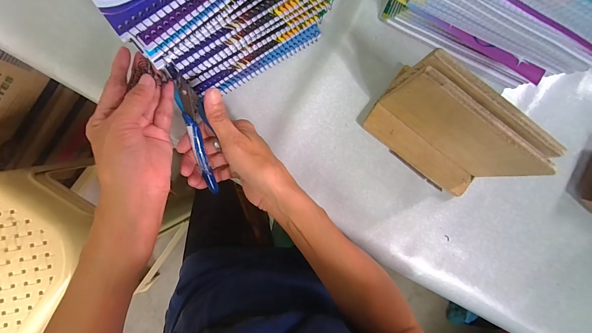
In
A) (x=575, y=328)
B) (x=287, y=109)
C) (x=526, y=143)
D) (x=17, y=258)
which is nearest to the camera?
(x=526, y=143)

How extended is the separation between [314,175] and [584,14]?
0.953 ft

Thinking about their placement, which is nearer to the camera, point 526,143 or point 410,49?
point 526,143

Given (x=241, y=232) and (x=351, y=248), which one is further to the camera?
(x=241, y=232)

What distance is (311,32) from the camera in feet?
1.124

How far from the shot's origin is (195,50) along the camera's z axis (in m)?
0.273

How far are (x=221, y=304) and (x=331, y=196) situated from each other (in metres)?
0.216

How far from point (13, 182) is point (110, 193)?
439mm

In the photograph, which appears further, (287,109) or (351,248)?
(287,109)

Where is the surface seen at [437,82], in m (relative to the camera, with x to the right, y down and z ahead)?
(0.127, -0.076, 0.250)

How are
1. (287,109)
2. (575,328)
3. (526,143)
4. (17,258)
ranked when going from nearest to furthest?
(526,143) < (287,109) < (575,328) < (17,258)

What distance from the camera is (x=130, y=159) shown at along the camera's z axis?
236 mm

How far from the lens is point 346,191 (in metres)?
0.350

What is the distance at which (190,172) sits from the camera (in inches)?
11.41

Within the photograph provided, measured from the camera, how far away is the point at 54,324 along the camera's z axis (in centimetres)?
25.4

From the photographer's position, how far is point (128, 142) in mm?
238

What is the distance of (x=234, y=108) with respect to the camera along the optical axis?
33.9cm

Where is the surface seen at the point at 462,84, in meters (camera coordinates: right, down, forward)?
(0.154, -0.076, 0.258)

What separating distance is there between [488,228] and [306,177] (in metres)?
0.255

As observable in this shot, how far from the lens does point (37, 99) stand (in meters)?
0.632

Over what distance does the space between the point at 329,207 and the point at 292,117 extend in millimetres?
122

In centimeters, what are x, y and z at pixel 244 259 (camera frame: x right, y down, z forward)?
(-9.2, 16.6, 49.4)

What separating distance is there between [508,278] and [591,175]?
179mm
